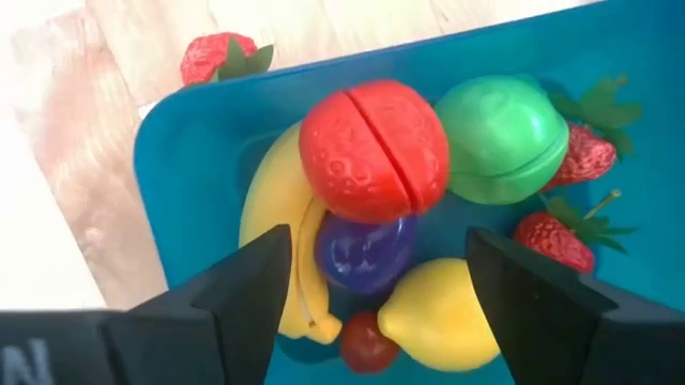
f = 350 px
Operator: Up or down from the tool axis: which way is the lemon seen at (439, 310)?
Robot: down
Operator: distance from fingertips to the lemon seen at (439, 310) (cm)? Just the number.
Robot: 3.9
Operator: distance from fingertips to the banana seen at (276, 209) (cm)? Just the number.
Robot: 3.8
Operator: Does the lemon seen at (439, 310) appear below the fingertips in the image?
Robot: yes
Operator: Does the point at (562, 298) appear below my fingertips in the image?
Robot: yes
